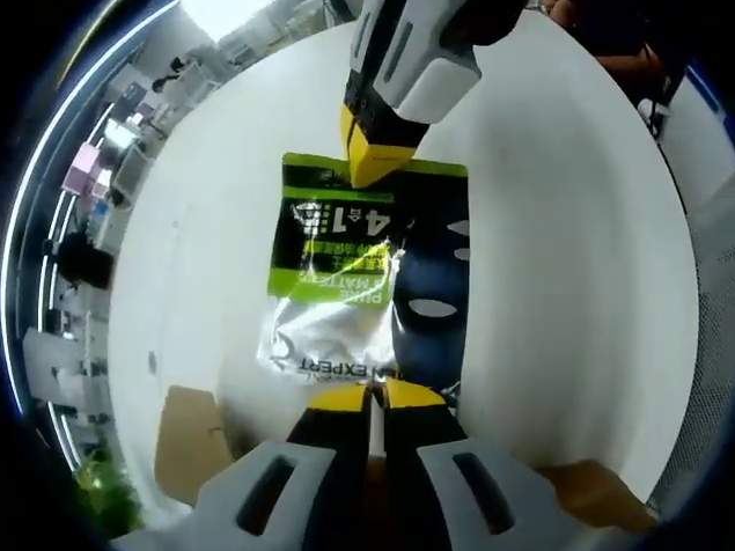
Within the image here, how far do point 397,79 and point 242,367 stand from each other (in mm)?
207

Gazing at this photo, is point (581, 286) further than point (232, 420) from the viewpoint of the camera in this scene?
No

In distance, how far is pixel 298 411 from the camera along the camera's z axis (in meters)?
0.14

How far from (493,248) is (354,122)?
0.10 meters

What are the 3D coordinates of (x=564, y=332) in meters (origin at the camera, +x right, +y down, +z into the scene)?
(0.105, 0.031, 0.098)

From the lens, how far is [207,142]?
322mm

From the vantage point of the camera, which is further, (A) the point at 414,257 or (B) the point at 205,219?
(B) the point at 205,219

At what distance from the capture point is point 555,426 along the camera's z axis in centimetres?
8.5

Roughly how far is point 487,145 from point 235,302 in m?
0.23

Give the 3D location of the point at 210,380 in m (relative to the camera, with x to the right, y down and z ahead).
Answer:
(-0.149, 0.098, 0.180)

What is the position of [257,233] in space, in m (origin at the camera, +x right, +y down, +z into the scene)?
(-0.095, -0.036, 0.194)

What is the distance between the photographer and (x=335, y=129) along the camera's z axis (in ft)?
0.64

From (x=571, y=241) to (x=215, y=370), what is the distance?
0.29 m

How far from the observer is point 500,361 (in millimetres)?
108

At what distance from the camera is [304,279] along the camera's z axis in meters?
0.14

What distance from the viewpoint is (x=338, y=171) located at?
0.14m

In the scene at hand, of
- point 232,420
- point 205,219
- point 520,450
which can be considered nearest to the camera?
point 520,450

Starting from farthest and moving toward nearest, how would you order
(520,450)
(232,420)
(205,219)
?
(205,219) → (232,420) → (520,450)

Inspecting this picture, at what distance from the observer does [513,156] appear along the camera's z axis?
129 mm

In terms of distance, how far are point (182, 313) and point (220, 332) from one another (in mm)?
89

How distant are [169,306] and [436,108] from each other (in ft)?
1.12

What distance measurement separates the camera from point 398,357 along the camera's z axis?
0.419 ft

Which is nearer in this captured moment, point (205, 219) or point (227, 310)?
point (227, 310)
